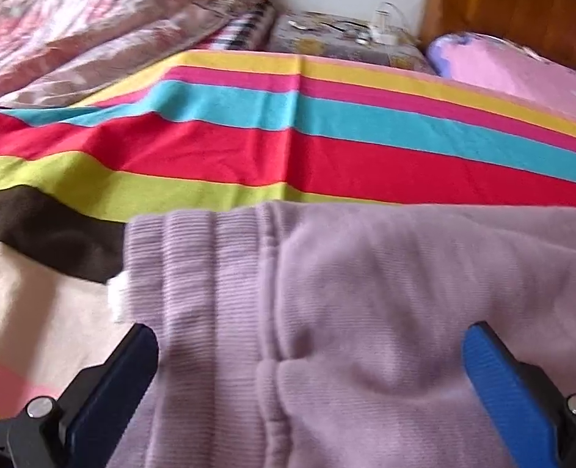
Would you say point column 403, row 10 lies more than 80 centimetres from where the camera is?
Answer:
Yes.
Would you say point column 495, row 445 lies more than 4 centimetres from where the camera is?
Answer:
Yes.
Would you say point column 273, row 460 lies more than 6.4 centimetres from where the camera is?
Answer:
Yes.
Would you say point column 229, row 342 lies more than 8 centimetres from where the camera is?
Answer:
Yes.
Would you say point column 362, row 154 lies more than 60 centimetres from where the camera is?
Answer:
No.
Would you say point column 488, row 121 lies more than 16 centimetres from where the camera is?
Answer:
Yes.
